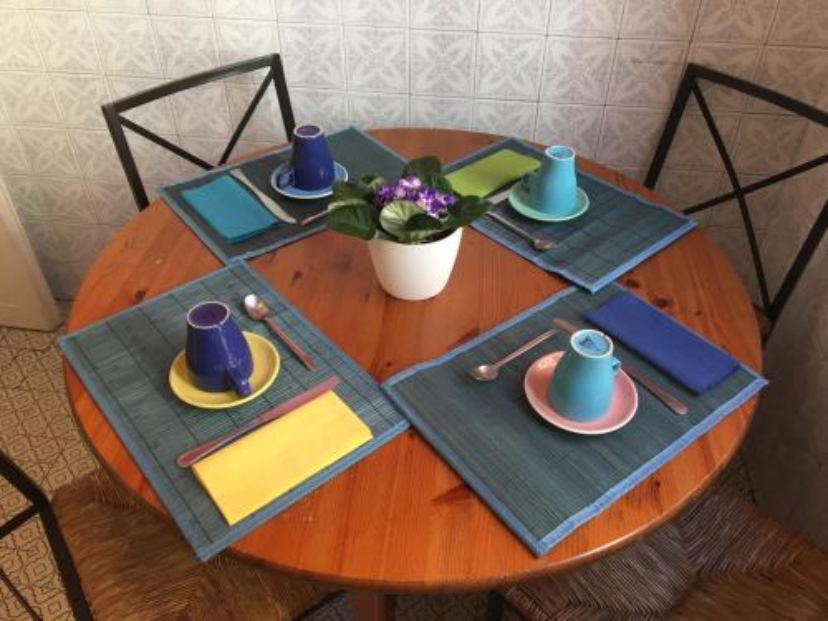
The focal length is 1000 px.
The Euclidean distance from the woven teal placemat at (537, 449) to the blue mug with handle at (585, 376) measures 4.0 in.
The camera is separated from the woven teal placemat at (537, 449) by 45.9 in.
A straight line from the pink ceramic plate at (560, 421) to pixel (123, 428) would be 20.5 in long.
Seen from the camera, the blue mug with handle at (585, 376) lies at a depth of 45.5 in.
The scene depth at the blue folded napkin at (663, 341) is 51.2 in.
The camera is separated from the pink ceramic plate at (560, 421) by 46.7 in.
The yellow folded napkin at (280, 456) lies at roughly 45.5 in from the camera.
